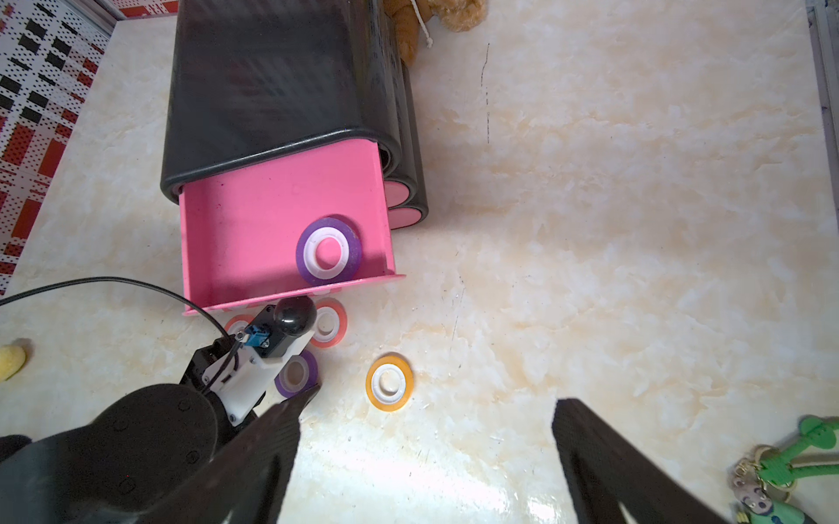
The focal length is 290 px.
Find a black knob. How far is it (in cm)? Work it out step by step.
Location: (295, 313)
Edges: (293, 297), (297, 336)
Apparent span = √((297 − 293)² + (336 − 297)²) = 39 px
True span ≈ 2.8 cm
Depth = focal length × true span ÷ apparent span = 290 × 2.8 ÷ 39 = 20.8 cm
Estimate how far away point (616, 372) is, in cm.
29.8
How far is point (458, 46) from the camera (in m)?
0.432
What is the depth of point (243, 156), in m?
0.213
